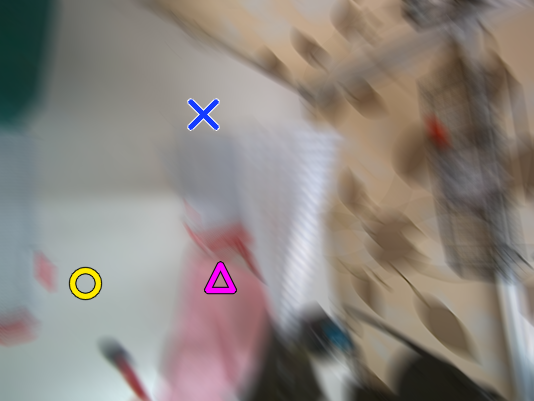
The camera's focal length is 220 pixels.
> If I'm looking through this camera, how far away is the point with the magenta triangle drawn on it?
roughly 37.3 centimetres
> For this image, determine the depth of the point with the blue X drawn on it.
roughly 38.6 centimetres
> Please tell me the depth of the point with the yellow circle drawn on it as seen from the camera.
roughly 25.2 centimetres
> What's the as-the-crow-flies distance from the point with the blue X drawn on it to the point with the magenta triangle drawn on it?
roughly 25.4 centimetres
